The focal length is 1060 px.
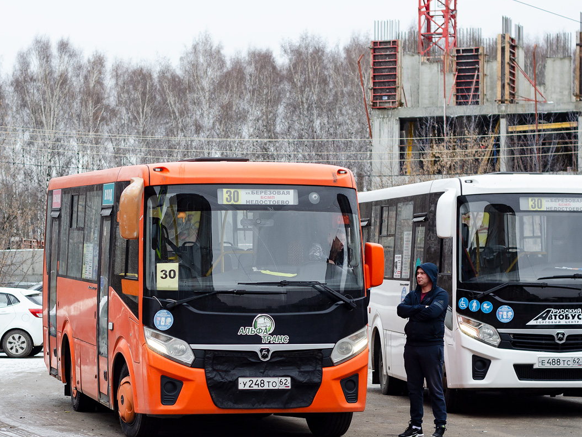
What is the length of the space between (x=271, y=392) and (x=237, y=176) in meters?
2.13

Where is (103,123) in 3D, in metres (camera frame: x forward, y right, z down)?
(78.94, -14.01, -7.09)

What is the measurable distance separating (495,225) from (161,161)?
61971 millimetres

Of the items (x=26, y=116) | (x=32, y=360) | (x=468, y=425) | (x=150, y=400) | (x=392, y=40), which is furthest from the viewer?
(x=26, y=116)

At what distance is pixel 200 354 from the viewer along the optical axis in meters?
10.0

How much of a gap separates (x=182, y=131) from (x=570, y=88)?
30.5 metres

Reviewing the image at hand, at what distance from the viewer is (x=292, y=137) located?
78.9 m

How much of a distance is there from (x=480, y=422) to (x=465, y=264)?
1.92 metres

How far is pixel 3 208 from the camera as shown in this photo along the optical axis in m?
44.8

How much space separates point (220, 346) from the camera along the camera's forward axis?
32.9 ft

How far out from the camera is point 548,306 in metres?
12.8

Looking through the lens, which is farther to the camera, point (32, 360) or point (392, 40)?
point (392, 40)

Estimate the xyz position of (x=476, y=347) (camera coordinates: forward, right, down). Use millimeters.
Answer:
(12830, 2227, 1546)

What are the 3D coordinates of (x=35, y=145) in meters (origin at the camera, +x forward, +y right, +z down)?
(73.97, -17.92, -5.15)

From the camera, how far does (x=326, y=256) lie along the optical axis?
1041 centimetres

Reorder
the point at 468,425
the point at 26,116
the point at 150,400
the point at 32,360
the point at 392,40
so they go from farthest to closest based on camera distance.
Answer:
the point at 26,116, the point at 392,40, the point at 32,360, the point at 468,425, the point at 150,400

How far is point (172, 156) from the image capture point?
75.6 meters

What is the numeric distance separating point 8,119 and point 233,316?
70797 mm

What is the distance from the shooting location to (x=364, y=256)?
10897 mm

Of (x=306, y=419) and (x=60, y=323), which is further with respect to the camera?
(x=60, y=323)

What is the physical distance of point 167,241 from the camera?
1019cm

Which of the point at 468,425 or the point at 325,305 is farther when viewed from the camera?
the point at 468,425

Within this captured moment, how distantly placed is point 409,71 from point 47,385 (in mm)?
44602
